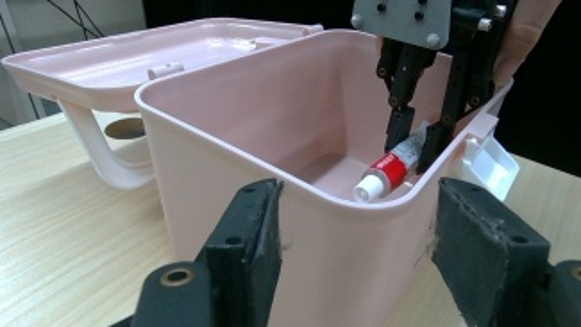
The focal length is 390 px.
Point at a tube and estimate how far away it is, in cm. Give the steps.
Position in the image: (387, 170)
Opposite edges: (384, 154), (404, 177)
Span in pixels = √((404 − 384)² + (177 − 154)²) = 30 px
Physical span ≈ 2.1 cm
Distance from the camera = focal length × physical span / span in pixels = 390 × 2.1 / 30 = 27.3 cm
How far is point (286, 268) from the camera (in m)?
0.182
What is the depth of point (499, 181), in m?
0.216
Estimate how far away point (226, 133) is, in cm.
27.4
